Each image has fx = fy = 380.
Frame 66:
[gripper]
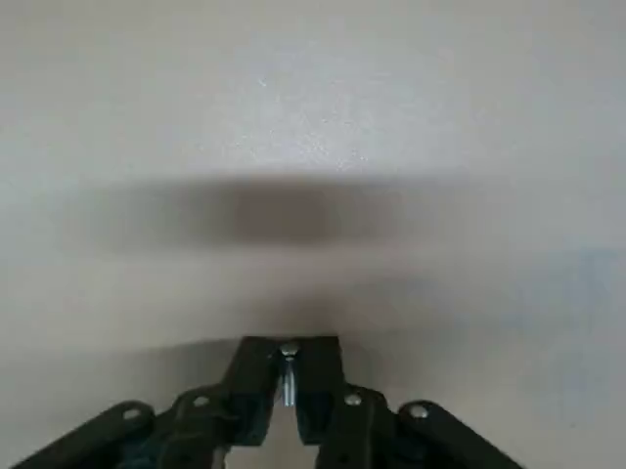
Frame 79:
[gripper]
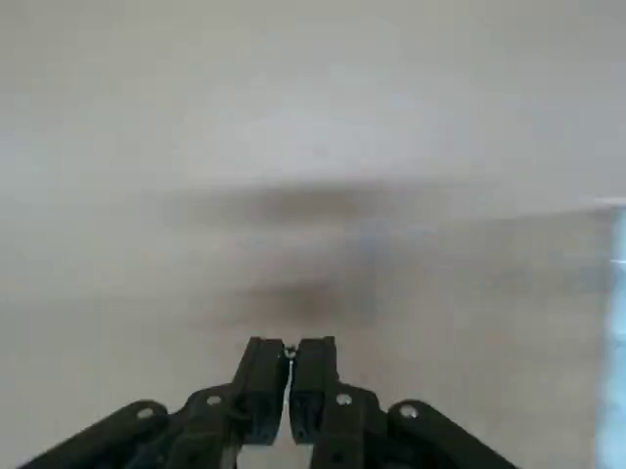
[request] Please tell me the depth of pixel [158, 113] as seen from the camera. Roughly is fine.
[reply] 278 mm.
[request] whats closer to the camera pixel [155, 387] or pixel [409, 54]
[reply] Pixel [409, 54].
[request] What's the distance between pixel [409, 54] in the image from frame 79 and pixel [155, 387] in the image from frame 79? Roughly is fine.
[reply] 334 mm.
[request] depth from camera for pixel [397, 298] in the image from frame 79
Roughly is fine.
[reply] 306 mm.
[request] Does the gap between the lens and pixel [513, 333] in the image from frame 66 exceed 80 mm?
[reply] Yes.
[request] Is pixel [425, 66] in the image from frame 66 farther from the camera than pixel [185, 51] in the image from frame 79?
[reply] No.
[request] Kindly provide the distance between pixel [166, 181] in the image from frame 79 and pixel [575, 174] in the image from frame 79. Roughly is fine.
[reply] 314 mm.
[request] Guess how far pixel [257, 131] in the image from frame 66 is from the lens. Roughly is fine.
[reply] 151 mm.
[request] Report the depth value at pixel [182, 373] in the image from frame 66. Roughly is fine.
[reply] 167 mm.
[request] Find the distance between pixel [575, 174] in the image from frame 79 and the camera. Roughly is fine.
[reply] 289 mm.
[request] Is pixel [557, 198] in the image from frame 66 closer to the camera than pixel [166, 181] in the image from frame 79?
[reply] Yes.
